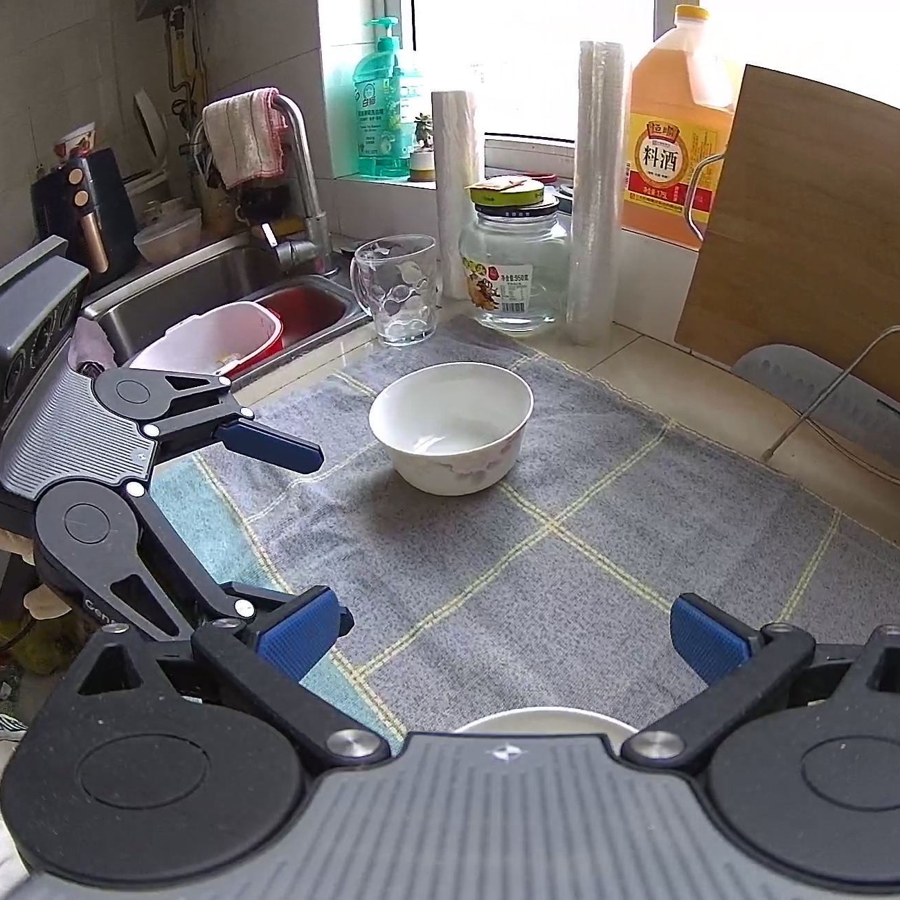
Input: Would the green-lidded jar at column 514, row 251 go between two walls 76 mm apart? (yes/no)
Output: No
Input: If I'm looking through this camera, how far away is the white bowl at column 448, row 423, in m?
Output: 0.385 m
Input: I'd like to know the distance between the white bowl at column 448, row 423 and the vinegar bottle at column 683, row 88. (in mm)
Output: 372 mm
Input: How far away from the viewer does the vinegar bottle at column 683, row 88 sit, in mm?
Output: 348 mm
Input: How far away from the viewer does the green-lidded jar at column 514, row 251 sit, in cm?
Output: 45.4 cm
